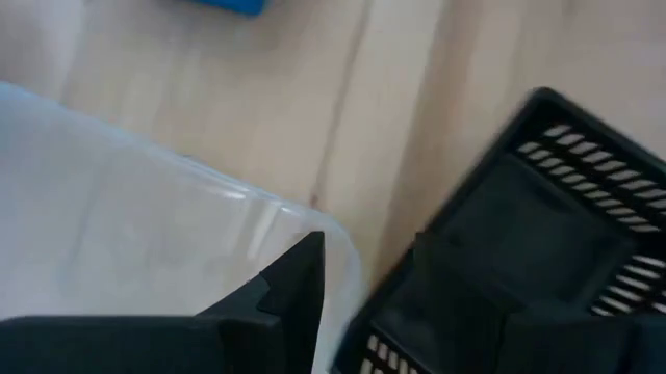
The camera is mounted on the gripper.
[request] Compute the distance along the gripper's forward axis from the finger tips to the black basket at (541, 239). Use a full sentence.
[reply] Projected onto the approach axis, the distance from the fingertips to the black basket at (541, 239) comes to 76 mm.
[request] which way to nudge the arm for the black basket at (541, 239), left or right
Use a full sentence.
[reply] To center on the black basket at (541, 239), the arm must translate right.
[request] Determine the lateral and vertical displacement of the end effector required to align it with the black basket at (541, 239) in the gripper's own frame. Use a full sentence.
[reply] To line the gripper up with the black basket at (541, 239) in its own frame, it should move 109 mm right and 37 mm down.
